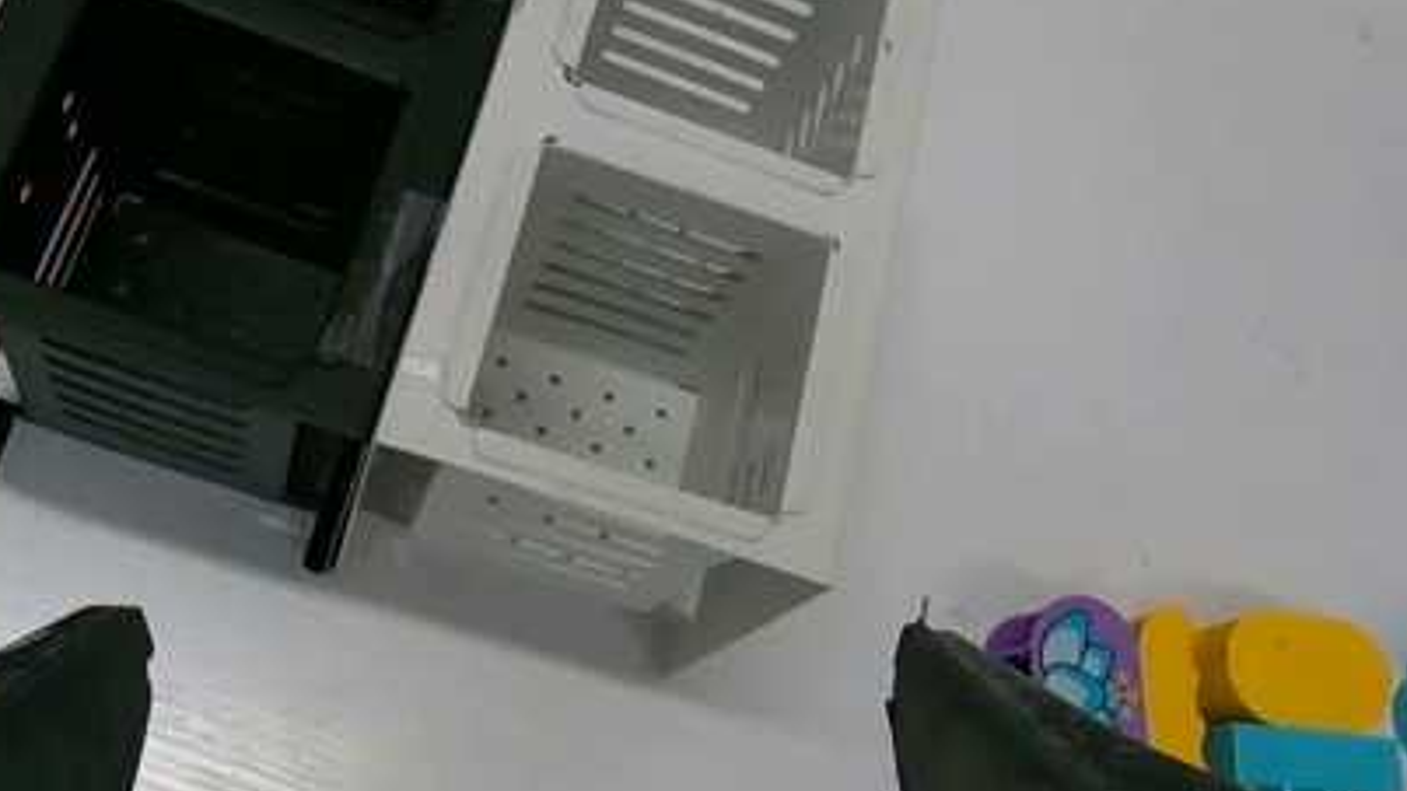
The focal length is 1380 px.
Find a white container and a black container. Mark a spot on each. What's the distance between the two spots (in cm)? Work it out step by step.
White container: pixel (624, 397), depth ≈ 42.6 cm
Black container: pixel (173, 204), depth ≈ 40.0 cm
Difference across the image ≈ 14.3 cm
Depth difference = 42.6 - 40.0 = 2.6 cm
Straight-line distance = sqrt(difference across the image^2 + depth difference^2) = sqrt(14.3^2 + 2.6^2) = 14.5 cm
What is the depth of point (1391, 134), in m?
0.570
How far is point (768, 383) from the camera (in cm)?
35.2
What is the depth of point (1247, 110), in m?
0.554
